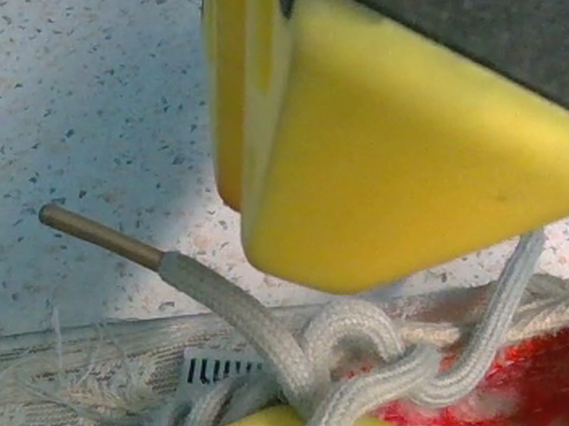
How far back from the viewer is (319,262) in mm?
69

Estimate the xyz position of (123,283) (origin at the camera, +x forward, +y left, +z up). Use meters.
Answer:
(0.186, 0.047, -0.021)

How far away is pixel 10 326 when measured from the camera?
0.177 m

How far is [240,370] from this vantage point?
121 mm

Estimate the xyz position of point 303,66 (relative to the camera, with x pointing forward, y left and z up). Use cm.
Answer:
(4.5, -0.1, 1.0)

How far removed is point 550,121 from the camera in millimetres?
45

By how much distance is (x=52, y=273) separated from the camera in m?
0.187

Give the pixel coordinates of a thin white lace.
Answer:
(332, 346)

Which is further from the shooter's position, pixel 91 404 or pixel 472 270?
pixel 472 270

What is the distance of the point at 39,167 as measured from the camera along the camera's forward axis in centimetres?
20.8

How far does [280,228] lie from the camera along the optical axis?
64 mm

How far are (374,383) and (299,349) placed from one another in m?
0.012

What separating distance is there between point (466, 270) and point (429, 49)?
0.156 meters

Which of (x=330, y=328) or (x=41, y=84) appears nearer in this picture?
(x=330, y=328)

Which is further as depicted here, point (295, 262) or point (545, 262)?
point (545, 262)

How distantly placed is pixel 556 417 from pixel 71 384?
0.095 metres

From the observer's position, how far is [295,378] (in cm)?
8.5

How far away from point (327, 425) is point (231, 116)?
0.045 metres
